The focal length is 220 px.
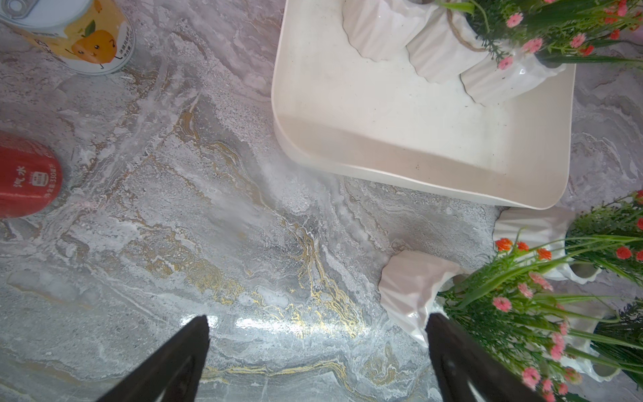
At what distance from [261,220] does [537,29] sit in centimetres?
31.4

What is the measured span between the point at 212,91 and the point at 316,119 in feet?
0.383

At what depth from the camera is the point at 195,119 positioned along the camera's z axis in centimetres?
23.8

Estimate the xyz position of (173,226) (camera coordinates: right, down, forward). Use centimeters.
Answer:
(-14.8, 2.8, 23.0)

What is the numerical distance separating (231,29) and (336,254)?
0.268m

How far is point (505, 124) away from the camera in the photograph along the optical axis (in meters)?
0.348

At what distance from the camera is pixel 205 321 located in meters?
0.095

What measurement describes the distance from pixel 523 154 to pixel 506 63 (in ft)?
0.593

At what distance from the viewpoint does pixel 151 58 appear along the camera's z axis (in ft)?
0.750

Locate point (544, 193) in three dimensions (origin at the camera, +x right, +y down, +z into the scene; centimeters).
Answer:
(28.3, -0.5, 28.3)

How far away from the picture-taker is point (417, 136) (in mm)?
307

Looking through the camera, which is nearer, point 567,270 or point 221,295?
point 221,295

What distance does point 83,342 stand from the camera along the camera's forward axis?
208mm

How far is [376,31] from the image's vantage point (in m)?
0.247

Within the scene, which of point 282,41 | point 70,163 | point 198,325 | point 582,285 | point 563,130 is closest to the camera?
point 198,325

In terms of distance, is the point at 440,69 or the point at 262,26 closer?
the point at 262,26

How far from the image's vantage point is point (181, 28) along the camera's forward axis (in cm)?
23.6
